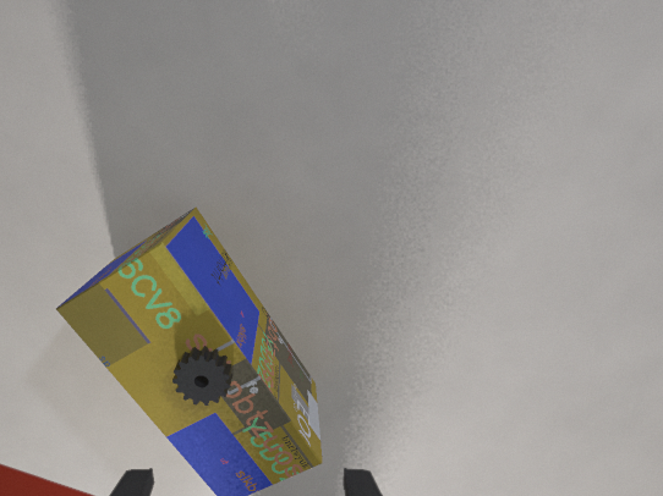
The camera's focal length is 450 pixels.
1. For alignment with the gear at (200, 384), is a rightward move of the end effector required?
No
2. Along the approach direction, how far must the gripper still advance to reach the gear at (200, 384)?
I'd say 76 millimetres.
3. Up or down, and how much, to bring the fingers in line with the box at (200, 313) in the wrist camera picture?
That's 16 millimetres up, gripper frame.
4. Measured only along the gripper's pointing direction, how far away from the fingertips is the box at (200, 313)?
I'd say 84 millimetres.
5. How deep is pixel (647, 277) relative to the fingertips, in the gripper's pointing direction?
About 156 millimetres along the axis.
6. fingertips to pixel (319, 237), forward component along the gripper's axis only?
About 162 millimetres, forward only.
